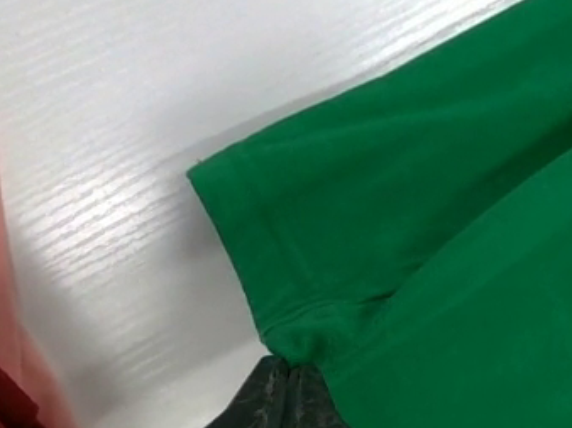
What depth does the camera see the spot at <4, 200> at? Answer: Maybe 22.6 centimetres.
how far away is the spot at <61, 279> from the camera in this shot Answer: Estimated at 22.9 centimetres.
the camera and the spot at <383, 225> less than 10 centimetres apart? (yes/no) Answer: No.
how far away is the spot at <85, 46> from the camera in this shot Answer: Estimated at 22.6 centimetres.
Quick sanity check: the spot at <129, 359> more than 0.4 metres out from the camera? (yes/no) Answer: No.
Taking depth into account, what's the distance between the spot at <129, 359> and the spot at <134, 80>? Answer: Roughly 9.6 centimetres.
